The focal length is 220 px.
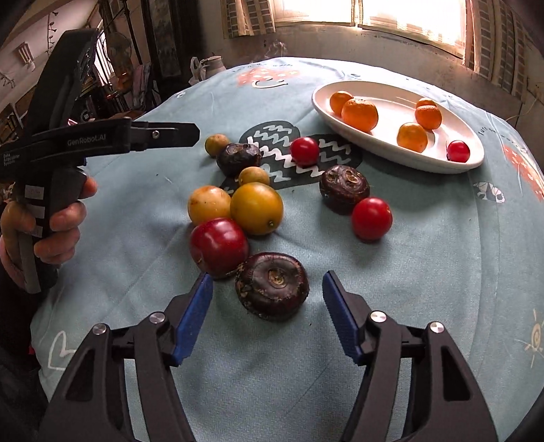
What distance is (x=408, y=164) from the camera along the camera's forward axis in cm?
17.1

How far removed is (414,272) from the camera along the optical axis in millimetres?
118

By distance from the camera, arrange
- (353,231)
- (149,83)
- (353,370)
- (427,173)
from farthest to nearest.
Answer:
(149,83)
(427,173)
(353,231)
(353,370)

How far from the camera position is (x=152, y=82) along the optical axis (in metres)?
1.416

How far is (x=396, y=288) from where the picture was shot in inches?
4.52

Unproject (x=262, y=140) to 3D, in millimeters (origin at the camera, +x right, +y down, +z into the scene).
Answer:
(-11, -95, 242)

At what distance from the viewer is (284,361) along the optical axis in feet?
0.339

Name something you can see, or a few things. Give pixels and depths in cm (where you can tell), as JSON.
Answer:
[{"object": "small red tomato", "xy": [458, 150]}, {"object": "white oval plate", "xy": [387, 150], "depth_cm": 17.0}]

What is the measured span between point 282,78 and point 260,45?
3.363 ft

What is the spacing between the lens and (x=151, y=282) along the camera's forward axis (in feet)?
0.475

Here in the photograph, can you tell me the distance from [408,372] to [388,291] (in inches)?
2.17

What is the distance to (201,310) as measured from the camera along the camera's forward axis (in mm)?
97

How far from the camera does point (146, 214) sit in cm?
19.3

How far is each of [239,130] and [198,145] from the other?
5.8 cm

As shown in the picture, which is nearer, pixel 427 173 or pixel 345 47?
pixel 427 173

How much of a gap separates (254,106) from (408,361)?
0.363m

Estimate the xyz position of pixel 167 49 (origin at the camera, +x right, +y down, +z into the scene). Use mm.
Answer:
(-805, -1329, 1111)

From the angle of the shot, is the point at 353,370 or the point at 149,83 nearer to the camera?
the point at 353,370
